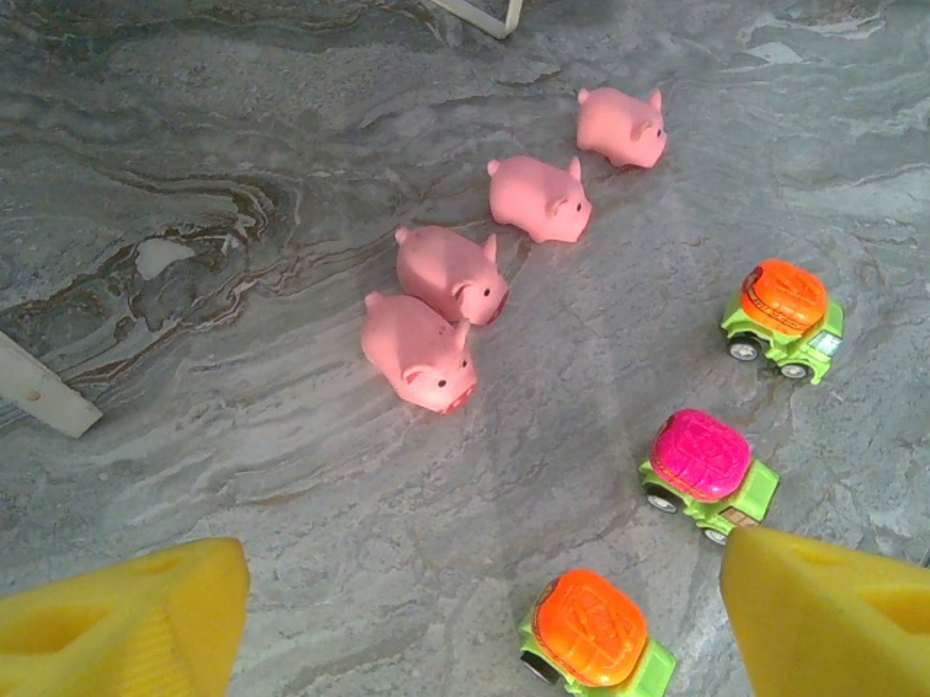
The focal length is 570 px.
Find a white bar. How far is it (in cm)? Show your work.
Location: (31, 385)
Edge pixels: (23, 409), (53, 372)
Apparent size = √((53 - 23)² + (409 - 372)²) = 48 px
Real size ≈ 1.3 cm
Distance = focal length × real size / apparent size = 570 × 1.3 / 48 = 15.4 cm
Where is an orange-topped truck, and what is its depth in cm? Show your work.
Location: (782, 315)
Edge pixels: (770, 357), (806, 272)
Apparent size = √((806 - 770)² + (357 - 272)²) = 92 px
Real size ≈ 3.7 cm
Distance = focal length × real size / apparent size = 570 × 3.7 / 92 = 22.9 cm
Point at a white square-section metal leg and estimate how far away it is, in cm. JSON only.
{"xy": [488, 28], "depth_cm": 31.8}
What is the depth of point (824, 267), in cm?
27.5
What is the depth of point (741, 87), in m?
0.328
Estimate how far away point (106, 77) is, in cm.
26.7
